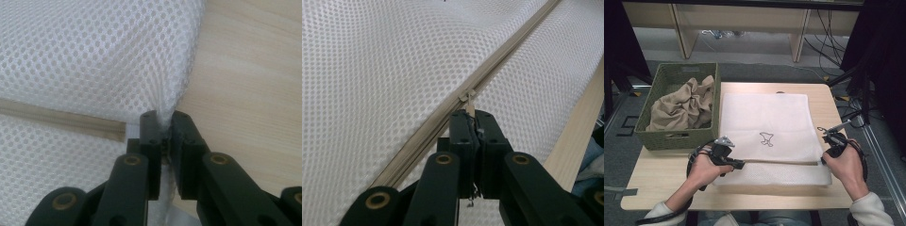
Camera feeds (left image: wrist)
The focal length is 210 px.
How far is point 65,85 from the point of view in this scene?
0.346 ft

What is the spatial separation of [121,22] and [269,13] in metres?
0.136

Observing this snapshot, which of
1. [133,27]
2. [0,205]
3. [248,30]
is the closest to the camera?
[133,27]

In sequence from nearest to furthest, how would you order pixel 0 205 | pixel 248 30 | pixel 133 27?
pixel 133 27
pixel 0 205
pixel 248 30

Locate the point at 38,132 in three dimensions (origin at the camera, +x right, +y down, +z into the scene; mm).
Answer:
(-67, 12, 120)

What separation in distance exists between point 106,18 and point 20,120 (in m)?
0.080

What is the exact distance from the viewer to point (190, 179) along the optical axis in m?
0.077

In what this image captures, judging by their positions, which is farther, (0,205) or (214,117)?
(214,117)

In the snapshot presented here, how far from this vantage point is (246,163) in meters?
0.177

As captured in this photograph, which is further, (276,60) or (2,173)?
(276,60)

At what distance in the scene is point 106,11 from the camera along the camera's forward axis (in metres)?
0.109

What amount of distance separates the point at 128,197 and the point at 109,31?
83 millimetres

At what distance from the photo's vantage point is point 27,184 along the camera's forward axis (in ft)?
0.407

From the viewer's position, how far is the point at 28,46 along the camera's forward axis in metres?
0.106

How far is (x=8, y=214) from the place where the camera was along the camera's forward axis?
0.127 m

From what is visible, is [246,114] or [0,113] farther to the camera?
[246,114]

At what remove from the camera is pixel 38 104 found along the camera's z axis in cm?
11.4

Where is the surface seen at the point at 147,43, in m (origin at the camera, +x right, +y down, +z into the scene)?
(-0.002, -0.035, 0.105)

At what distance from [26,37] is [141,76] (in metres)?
0.067

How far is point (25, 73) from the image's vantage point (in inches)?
4.15

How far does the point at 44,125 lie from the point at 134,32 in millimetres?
76

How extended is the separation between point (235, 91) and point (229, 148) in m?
0.048

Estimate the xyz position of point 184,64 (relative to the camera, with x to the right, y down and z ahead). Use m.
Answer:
(0.016, -0.023, 0.099)
